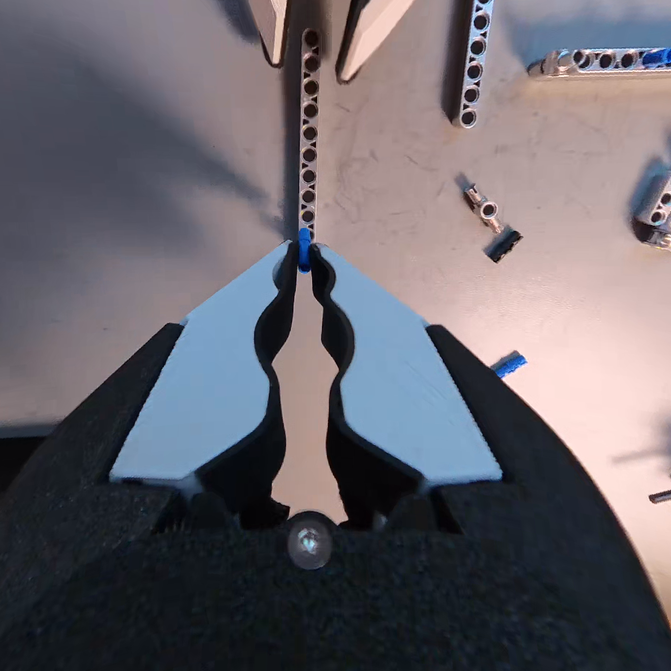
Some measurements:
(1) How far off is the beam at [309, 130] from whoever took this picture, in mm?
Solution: 150 millimetres
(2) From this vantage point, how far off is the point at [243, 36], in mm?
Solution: 135 millimetres
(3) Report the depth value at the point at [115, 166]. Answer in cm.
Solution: 14.9 centimetres
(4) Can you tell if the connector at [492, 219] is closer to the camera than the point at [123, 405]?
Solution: Nope
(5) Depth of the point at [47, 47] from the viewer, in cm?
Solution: 12.8 centimetres
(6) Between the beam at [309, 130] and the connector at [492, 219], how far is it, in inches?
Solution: 3.4 inches
